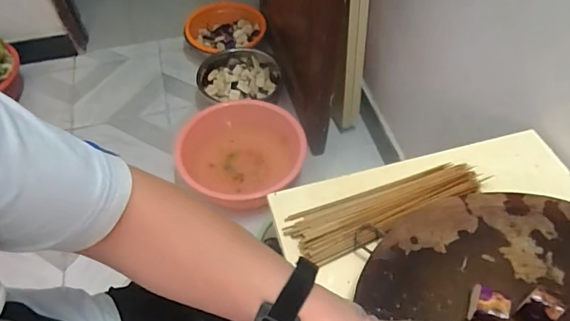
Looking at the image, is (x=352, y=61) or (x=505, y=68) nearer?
(x=505, y=68)

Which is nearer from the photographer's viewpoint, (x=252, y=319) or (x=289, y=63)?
(x=252, y=319)

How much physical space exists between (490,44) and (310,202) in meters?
0.729

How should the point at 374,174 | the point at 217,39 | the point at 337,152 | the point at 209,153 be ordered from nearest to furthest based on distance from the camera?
1. the point at 374,174
2. the point at 209,153
3. the point at 337,152
4. the point at 217,39

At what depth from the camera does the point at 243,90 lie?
1314 mm

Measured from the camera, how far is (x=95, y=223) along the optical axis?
327 mm

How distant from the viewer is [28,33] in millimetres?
1377

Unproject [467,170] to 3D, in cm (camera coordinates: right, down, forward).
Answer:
(25.0, 1.4, 60.0)

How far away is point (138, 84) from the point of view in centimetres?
149.8

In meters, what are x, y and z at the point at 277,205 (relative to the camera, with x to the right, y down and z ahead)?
(-0.011, 0.061, 0.594)

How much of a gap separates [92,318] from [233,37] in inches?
48.96

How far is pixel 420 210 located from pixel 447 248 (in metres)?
0.061

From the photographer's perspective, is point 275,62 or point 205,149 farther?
point 275,62

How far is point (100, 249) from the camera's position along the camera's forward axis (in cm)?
35.6

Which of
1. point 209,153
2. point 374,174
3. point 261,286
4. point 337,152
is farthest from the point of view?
point 337,152

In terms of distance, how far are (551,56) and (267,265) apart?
0.886 meters

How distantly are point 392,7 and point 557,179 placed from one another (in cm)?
77.5

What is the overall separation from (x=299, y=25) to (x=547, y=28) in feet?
2.787

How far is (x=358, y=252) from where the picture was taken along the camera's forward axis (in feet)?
1.778

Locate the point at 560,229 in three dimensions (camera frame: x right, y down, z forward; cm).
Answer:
(32.0, 8.0, 51.0)

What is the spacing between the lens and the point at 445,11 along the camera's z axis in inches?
44.13

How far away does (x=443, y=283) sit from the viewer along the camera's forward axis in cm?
46.8

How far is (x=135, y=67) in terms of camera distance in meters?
1.565
